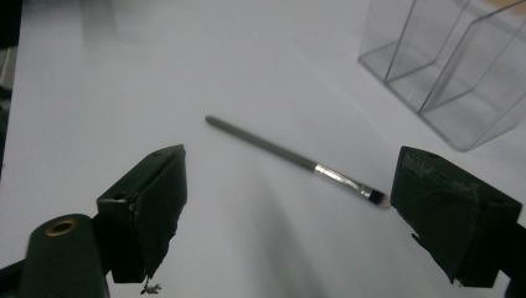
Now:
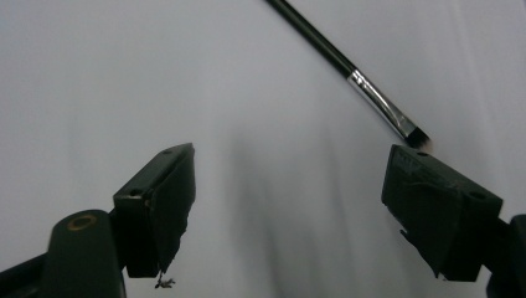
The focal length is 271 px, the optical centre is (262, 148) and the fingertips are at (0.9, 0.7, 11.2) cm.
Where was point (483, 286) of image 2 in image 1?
[500, 292]
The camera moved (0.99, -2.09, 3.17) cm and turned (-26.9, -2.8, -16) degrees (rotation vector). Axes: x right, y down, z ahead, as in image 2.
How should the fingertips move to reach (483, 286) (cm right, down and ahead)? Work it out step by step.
Match in image 1: (500, 292)
Lens distortion: small
Without the rotation = (500, 292) rotated by (26.9, 2.8, 16) degrees = (455, 209)
Shift in y = 209 - 286 = -77 px
Pixels from centre = 209 - 148 = 61 px
Depth = (focal length * move down - pixels from centre * move ahead) / shift = (271 * (-2.09) - 61 * 3.17) / (-77) = (-566.39 - 193.37) / (-77) = -759.76 / (-77) = 9.9 cm
Right of the camera = (x - centre x) * depth / focal length = (483 - 262) * 9.9 / 271 = 8.1 cm
Down from the camera = (y - centre y) * depth / focal length = (286 - 148) * 9.9 / 271 = 5.0 cm
From the fingertips = (right, down, depth) - fingertips = (8.1, 5.0, 9.9) - (0.9, 0.7, 11.2) = (7.2, 4.3, -1.3) cm
Between the fingers? no
